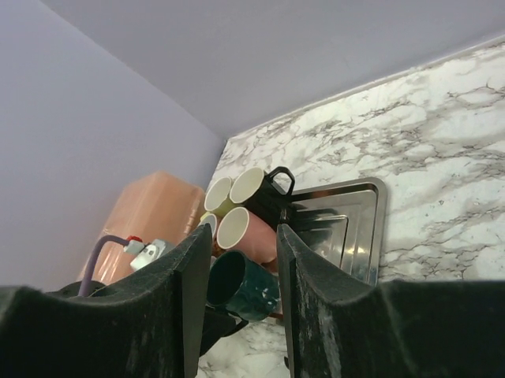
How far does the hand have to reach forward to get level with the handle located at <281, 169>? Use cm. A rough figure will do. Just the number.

31

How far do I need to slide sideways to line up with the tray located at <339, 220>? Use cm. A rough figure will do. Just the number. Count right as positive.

15

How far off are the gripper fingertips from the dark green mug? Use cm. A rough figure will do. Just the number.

33

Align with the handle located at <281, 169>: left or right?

right

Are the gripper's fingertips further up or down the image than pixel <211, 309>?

up

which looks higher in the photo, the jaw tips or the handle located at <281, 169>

the handle located at <281, 169>

